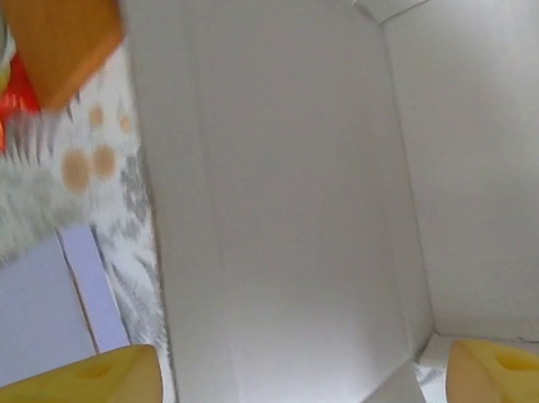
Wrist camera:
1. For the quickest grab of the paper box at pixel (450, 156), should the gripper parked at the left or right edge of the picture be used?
Right.
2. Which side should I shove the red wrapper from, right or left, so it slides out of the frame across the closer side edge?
Right.
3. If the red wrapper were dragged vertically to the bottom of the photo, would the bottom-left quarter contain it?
Yes.
